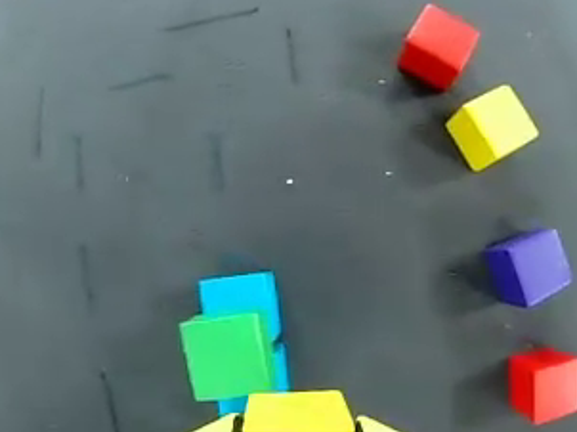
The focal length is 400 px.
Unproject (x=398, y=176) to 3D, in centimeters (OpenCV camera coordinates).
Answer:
(5.6, -2.1, 20.1)

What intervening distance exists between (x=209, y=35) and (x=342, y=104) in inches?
3.52

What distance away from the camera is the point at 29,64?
0.23 metres

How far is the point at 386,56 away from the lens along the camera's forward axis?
0.21m

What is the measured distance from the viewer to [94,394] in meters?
0.20

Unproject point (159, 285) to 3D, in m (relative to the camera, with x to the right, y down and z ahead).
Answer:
(-0.068, 0.035, 0.202)

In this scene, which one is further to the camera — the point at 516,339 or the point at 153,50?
the point at 153,50

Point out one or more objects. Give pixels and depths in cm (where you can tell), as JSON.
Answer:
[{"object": "green cube", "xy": [226, 356], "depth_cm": 13.8}, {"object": "blue cube", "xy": [243, 302]}]

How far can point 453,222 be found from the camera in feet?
0.64

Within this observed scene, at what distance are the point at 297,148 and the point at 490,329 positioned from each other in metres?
0.14

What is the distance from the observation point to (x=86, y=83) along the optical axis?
22.0cm

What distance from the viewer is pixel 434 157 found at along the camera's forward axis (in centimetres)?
20.1

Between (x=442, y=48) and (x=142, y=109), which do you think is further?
(x=142, y=109)

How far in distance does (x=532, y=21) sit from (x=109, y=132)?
0.27 m

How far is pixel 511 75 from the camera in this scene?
0.20 metres

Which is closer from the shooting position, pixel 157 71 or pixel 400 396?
pixel 400 396

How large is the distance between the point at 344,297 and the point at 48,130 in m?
0.20

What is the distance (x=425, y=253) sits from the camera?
19.5 centimetres
